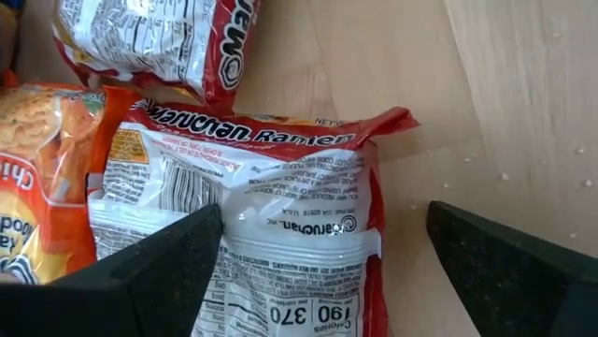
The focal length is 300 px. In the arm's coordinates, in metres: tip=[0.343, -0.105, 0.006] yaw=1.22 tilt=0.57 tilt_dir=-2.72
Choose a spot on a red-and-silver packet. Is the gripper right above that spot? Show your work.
Red-and-silver packet: pixel (279, 206)
Spot straight below the gripper: (328, 220)
Gap right in the picture ≈ -0.011 m
Gap up in the picture ≈ 0.006 m
Picture right, in the arm's axes = (cos(yaw), sin(yaw)) = (cos(1.22), sin(1.22)) = (0.344, 0.939)
Picture up, in the arm's axes = (-sin(yaw), cos(yaw)) = (-0.939, 0.344)
Move = gap right × picture right + gap up × picture up = -0.011 × (0.344, 0.939) + 0.006 × (-0.939, 0.344) = (-0.009, -0.008) m
Goal = tip + move = (0.343, -0.105) + (-0.009, -0.008) = (0.334, -0.113) m
Length of the move = √((-0.009)² + (-0.008)²) = 0.012 m
Lined up (within 0.02 m)? 0.012 < 0.02, so yes
